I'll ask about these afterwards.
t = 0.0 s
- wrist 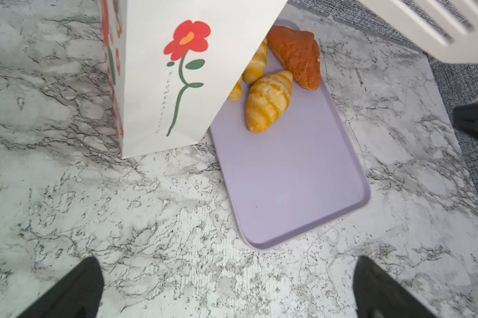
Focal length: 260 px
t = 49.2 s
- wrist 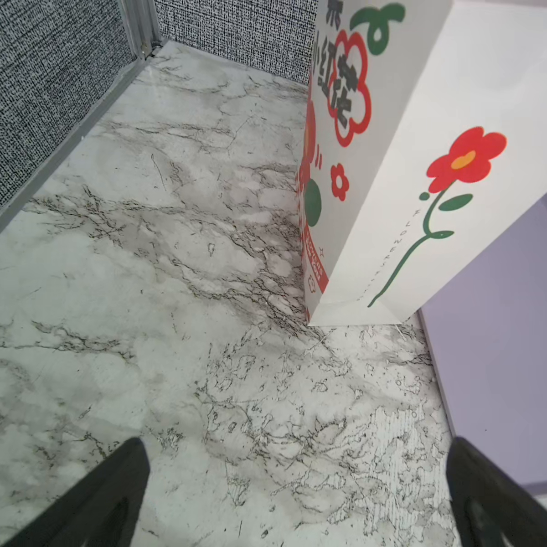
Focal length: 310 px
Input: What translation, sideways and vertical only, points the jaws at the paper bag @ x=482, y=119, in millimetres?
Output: You'd go 88 mm right and 86 mm up.
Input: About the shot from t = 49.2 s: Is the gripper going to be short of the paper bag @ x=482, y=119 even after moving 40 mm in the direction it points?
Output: Yep.
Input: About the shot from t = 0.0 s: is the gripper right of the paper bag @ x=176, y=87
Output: Yep.
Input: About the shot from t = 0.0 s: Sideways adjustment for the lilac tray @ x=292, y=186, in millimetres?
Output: My estimate is 113 mm right.
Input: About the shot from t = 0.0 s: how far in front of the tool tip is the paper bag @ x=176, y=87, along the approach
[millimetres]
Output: It's 170 mm.
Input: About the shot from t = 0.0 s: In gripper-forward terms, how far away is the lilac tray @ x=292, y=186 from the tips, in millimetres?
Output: Looks like 270 mm.
